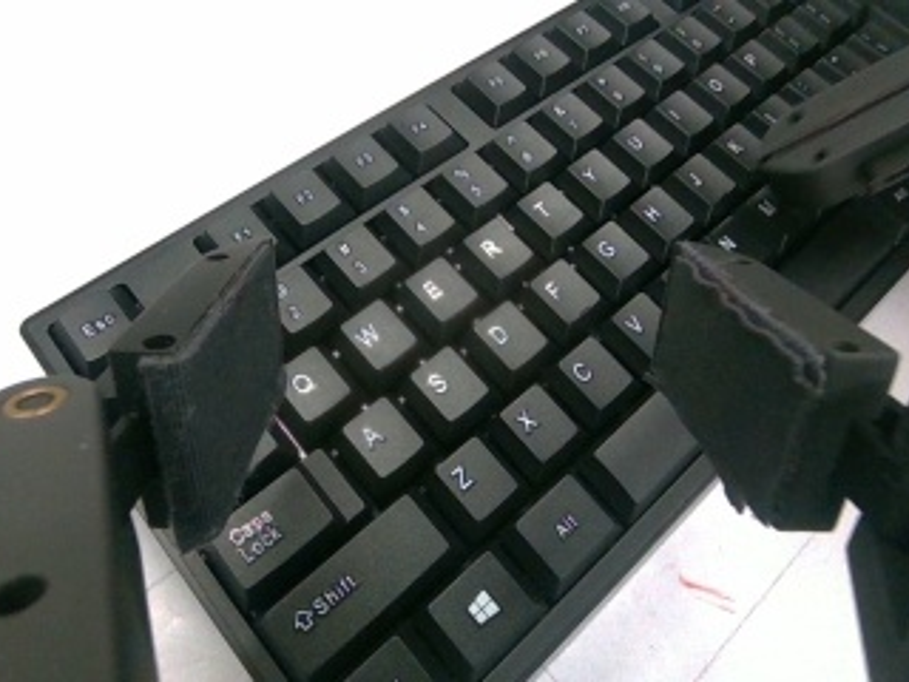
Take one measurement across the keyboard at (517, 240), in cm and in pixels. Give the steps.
True size ~ 13.1 cm
Edge pixels: (427, 87), (678, 515)
Size in pixels = sqrt((678 - 427)**2 + (515 - 87)**2) = 496 px
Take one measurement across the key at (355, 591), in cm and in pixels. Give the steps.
True size ~ 1.6 cm
Edge pixels: (329, 561), (384, 626)
Size in pixels = sqrt((384 - 329)**2 + (626 - 561)**2) = 85 px
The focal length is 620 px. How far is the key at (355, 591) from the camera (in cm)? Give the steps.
Depth = focal length * true size / size in pixels = 620 * 1.6 / 85 = 11.7 cm
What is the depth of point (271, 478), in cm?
12.9
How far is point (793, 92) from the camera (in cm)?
18.5
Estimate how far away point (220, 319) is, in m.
0.085
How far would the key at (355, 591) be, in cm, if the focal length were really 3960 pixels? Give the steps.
Depth = focal length * true size / size in pixels = 3960 * 1.6 / 85 = 74.5 cm
